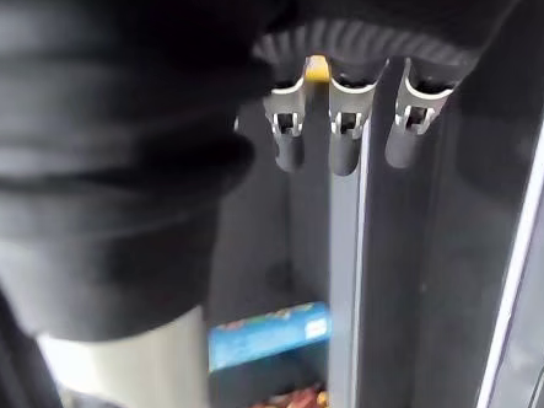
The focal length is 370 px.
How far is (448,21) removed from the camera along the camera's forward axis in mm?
69

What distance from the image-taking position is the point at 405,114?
0.139m

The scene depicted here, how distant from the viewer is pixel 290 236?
0.785 meters

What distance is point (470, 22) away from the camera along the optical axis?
0.070 meters

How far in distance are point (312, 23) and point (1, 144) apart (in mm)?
51

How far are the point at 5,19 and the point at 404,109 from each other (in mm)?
122

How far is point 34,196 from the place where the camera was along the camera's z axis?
52 mm

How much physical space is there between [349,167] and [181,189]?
0.475 ft

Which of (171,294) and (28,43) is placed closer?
(28,43)

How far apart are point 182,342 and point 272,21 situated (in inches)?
2.33

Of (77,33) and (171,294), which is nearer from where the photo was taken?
(77,33)

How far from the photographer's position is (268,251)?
0.809 m

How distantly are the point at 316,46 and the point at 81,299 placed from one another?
0.060 metres

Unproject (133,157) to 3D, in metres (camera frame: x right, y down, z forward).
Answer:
(-0.019, -0.006, 0.053)

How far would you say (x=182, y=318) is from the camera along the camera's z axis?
7.0 centimetres

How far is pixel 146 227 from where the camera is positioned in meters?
0.057

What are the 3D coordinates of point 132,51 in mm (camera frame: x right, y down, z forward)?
(-17, -18, 48)

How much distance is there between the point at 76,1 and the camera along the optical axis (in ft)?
0.147

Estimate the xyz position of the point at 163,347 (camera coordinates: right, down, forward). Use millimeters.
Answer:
(-20, 26, 68)

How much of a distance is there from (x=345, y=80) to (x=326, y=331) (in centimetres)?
58.4
